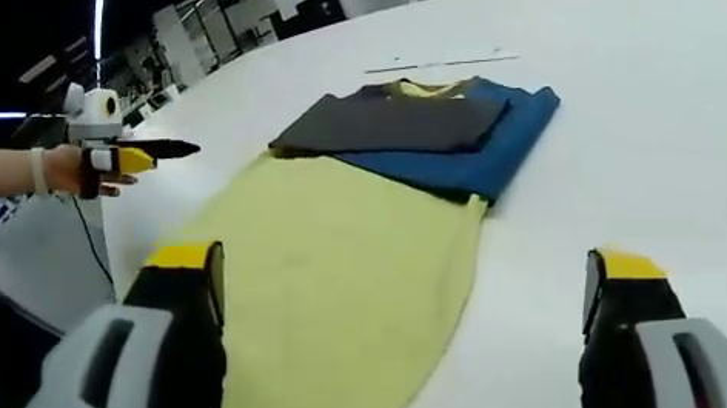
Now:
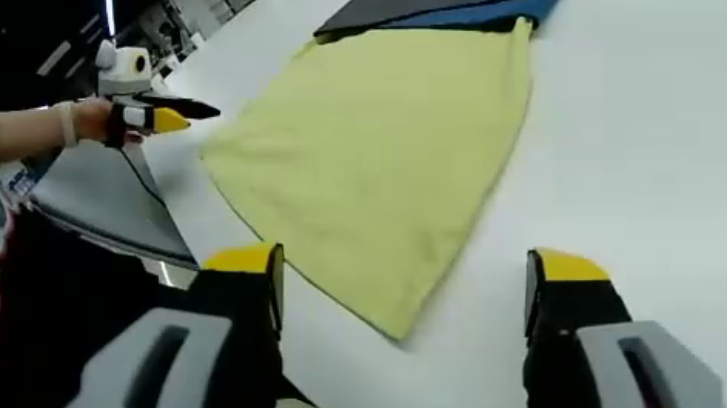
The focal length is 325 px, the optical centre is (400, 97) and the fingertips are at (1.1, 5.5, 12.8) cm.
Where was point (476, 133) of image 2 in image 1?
[402, 340]
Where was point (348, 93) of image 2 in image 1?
[289, 243]
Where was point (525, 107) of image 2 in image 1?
[460, 315]
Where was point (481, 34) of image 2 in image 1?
[432, 199]
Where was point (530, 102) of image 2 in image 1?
[466, 308]
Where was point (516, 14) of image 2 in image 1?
[470, 189]
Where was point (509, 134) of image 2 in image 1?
[434, 352]
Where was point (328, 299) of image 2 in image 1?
out of view
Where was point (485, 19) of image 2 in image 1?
[438, 184]
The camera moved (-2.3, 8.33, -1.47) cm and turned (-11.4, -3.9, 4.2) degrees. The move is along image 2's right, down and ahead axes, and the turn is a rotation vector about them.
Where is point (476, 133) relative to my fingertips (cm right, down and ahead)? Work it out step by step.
Same point in image 1: (402, 340)
Lens distortion: too large to triangulate
Estimated depth ~ 18.4 cm
Right of the camera = (x - centre x) * depth / focal length = (476 - 400) * 18.4 / 325 = 4.3 cm
Down from the camera = (y - centre y) * depth / focal length = (133 - 97) * 18.4 / 325 = 2.0 cm
Offset = (right, down, depth) - fingertips = (4.3, 2.0, 18.4) - (1.1, 5.5, 12.8) = (3.2, -3.5, 5.6) cm
Between the fingers? no
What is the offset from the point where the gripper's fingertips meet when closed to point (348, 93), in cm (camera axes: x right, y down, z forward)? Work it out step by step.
Same point in image 1: (289, 243)
Lens distortion: too large to triangulate
Estimated depth ~ 29.4 cm
Right of the camera = (x - centre x) * depth / focal length = (348 - 400) * 29.4 / 325 = -4.7 cm
Down from the camera = (y - centre y) * depth / focal length = (93 - 97) * 29.4 / 325 = -0.4 cm
Offset = (right, down, depth) - fingertips = (-4.7, -0.4, 29.4) - (1.1, 5.5, 12.8) = (-5.8, -5.9, 16.6) cm
Between the fingers? no
